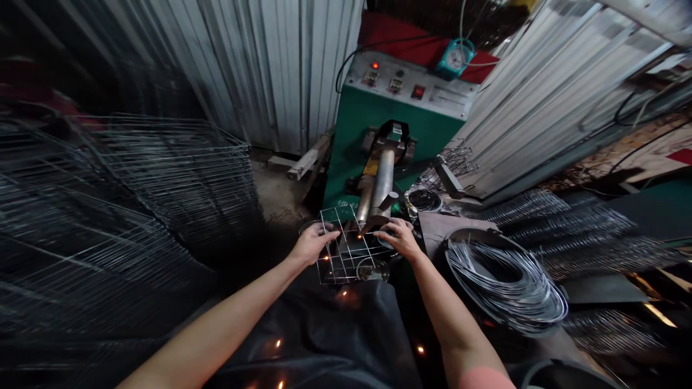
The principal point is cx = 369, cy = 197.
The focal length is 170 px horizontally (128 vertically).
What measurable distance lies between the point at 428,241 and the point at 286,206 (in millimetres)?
989

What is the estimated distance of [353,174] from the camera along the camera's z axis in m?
0.678

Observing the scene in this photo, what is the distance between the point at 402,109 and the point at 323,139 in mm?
259

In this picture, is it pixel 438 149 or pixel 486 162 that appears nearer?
pixel 438 149

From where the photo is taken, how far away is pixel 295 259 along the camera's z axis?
0.302 m

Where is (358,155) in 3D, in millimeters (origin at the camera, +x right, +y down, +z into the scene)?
(-40, -197, 598)

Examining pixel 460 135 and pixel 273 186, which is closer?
pixel 460 135

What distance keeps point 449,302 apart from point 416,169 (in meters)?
0.506

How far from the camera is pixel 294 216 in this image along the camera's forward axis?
1169 mm

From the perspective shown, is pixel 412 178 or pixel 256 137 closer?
pixel 412 178

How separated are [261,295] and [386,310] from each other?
1.056ft

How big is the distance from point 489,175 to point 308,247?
169.3 centimetres

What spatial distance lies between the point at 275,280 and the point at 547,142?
1.779 meters

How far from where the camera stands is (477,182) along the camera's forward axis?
1.609 meters

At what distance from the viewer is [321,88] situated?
93.5 centimetres

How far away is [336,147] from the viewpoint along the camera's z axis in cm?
58.5

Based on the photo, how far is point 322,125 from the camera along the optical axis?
1127 mm

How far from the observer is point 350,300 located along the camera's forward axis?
46.9 centimetres

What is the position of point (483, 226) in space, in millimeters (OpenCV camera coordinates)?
(573, 189, 863)

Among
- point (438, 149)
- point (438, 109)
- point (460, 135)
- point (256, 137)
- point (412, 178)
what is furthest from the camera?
point (256, 137)

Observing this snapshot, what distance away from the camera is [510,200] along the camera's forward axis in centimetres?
138.4

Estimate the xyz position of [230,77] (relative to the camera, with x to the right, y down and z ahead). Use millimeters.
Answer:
(-750, -858, 924)

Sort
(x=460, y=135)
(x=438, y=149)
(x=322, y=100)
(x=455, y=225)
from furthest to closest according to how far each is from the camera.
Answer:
(x=460, y=135), (x=322, y=100), (x=455, y=225), (x=438, y=149)
